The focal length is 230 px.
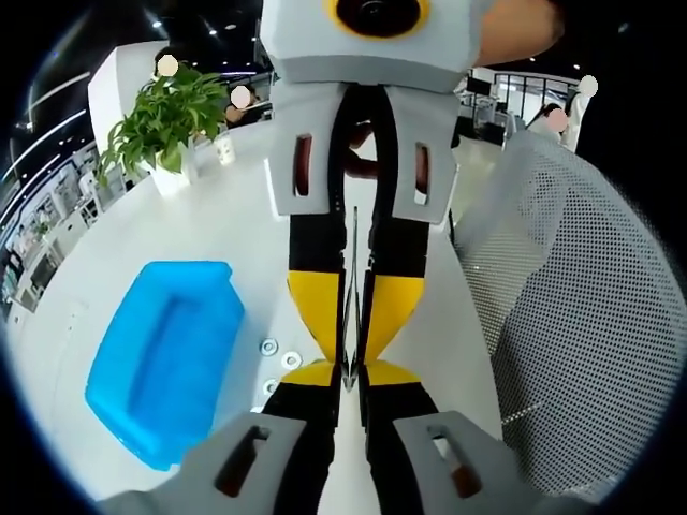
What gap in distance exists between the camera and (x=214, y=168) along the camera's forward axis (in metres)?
0.549

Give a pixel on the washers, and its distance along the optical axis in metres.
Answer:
(269, 346), 0.165 metres

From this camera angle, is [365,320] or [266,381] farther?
[266,381]

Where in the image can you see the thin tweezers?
(351, 291)

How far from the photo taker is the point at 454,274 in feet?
0.701

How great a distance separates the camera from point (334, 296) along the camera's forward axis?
90mm

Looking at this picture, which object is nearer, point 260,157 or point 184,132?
point 184,132

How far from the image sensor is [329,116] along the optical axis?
0.263 ft

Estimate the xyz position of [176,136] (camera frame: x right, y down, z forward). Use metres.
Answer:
(-0.386, -0.274, 0.346)

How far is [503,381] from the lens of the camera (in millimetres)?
147

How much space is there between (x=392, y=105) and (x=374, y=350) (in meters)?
0.106

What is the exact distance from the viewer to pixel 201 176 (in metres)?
0.518

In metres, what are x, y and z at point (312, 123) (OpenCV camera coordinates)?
(-0.014, -0.055, 0.081)

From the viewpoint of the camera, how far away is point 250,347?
0.536ft

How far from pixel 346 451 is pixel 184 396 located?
10.7cm

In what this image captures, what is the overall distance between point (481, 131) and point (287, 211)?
5.104 m

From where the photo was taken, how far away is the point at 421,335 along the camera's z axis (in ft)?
0.550

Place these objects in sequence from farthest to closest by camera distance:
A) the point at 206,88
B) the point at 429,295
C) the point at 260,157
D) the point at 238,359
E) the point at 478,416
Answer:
the point at 260,157 > the point at 206,88 > the point at 429,295 > the point at 238,359 > the point at 478,416

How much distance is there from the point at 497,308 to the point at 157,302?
352mm
